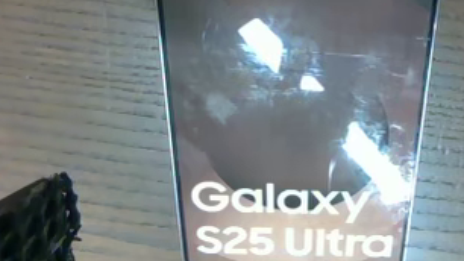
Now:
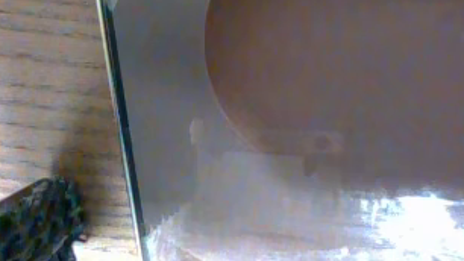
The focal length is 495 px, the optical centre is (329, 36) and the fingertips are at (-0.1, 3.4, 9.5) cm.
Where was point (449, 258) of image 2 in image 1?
[357, 95]
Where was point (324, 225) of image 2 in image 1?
[281, 74]
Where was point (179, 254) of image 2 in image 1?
[192, 94]
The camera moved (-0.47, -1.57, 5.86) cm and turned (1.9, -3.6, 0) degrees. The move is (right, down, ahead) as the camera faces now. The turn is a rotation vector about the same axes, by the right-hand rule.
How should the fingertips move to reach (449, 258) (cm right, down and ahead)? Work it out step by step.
In image 1: (357, 95)
Lens distortion: small
With the camera's turn undone = (357, 95) rotated by (-1.9, 3.6, 0) degrees = (389, 112)
Shift in y = 112 − 258 = -146 px
Pixels from centre = 112 − 36 = 76 px
Depth = (focal length × move down − pixels from centre × move ahead) / shift = (495 × (-1.57) − 76 × 5.86) / (-146) = (-777.15 − 445.36) / (-146) = -1222.51 / (-146) = 8.4 cm
Right of the camera = (x − centre x) × depth / focal length = (449 − 329) × 8.4 / 495 = 2.0 cm
Down from the camera = (y − centre y) × depth / focal length = (258 − 36) × 8.4 / 495 = 3.8 cm
Offset = (right, down, depth) − fingertips = (2.0, 3.8, 8.4) − (-0.1, 3.4, 9.5) = (2.1, 0.4, -1.1) cm
If I closed now, would that point be between the fingertips? maybe
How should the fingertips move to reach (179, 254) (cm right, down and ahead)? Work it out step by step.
In image 1: (192, 94)
Lens distortion: small
With the camera's turn undone = (192, 94) rotated by (-1.9, 3.6, 0) degrees = (224, 110)
Shift in y = 110 − 254 = -144 px
Pixels from centre = 110 − 36 = 74 px
Depth = (focal length × move down − pixels from centre × move ahead) / shift = (495 × (-1.57) − 74 × 5.86) / (-144) = (-777.15 − 433.64) / (-144) = -1210.79 / (-144) = 8.4 cm
Right of the camera = (x − centre x) × depth / focal length = (179 − 329) × 8.4 / 495 = -2.5 cm
Down from the camera = (y − centre y) × depth / focal length = (254 − 36) × 8.4 / 495 = 3.7 cm
Offset = (right, down, depth) − fingertips = (-2.5, 3.7, 8.4) − (-0.1, 3.4, 9.5) = (-2.4, 0.3, -1.1) cm
If I closed now, would that point be between the fingertips? maybe
